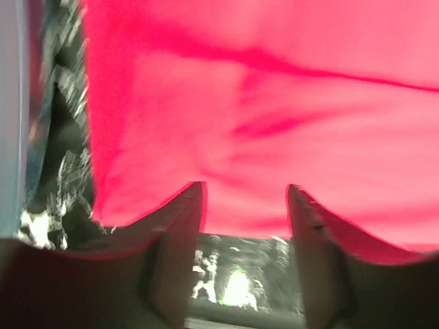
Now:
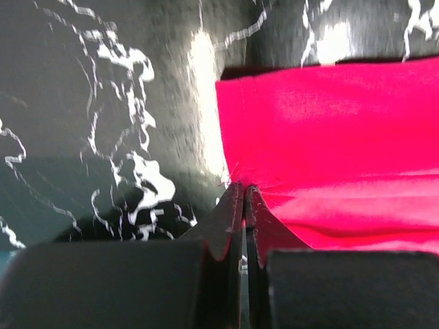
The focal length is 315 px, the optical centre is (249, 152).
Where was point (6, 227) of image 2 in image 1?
out of view
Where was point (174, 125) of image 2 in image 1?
out of view
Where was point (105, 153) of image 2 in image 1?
out of view
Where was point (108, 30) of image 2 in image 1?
out of view
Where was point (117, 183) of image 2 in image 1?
out of view
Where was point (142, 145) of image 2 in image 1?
out of view
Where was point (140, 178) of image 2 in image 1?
out of view
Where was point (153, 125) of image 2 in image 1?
out of view
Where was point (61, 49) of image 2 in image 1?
out of view
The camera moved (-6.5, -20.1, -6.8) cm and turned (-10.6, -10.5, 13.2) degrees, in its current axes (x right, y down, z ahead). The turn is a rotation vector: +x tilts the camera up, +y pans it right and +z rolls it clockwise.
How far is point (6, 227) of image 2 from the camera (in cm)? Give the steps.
Same point in image 1: out of view, so can't triangulate
Depth: about 23.5 cm
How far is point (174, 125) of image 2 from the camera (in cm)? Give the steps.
Same point in image 1: out of view, so can't triangulate
Depth: about 18.8 cm
